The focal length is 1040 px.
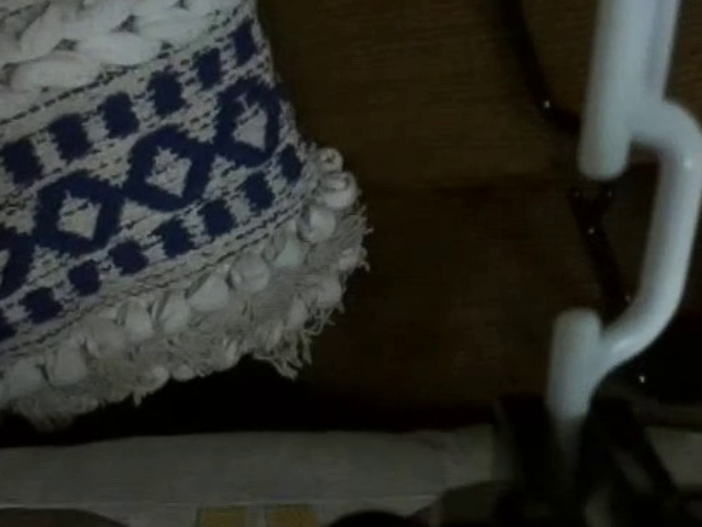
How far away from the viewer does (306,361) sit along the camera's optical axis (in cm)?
54.2

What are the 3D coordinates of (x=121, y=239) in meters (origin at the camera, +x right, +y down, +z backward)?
(-0.094, -0.009, -0.432)

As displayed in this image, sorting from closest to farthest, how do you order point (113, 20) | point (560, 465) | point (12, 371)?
point (560, 465)
point (113, 20)
point (12, 371)

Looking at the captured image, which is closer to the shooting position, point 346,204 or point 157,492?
point 157,492

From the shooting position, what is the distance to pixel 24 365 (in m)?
0.445

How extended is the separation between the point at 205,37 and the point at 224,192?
6.5 cm

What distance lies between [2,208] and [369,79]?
154mm

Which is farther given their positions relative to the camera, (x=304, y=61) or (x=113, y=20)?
(x=304, y=61)

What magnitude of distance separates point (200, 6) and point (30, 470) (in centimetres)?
19.6

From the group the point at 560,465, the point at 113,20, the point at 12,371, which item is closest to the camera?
the point at 560,465

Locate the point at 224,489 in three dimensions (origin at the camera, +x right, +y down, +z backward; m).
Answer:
(-0.052, 0.092, -0.420)

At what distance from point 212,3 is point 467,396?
8.69 inches

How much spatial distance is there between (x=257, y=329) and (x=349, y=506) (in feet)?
0.393

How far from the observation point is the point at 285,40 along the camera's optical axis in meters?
0.444

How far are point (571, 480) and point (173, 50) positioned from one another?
0.305 meters

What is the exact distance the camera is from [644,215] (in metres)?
0.413

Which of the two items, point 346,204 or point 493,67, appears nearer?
point 493,67

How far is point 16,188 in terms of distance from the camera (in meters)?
0.398

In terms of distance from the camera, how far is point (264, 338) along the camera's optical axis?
1.673 ft

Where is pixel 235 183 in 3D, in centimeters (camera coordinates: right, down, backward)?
(-4.9, -3.3, -44.6)

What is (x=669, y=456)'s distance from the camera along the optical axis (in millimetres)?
434

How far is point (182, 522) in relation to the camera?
15.94 inches

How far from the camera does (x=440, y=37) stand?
408mm
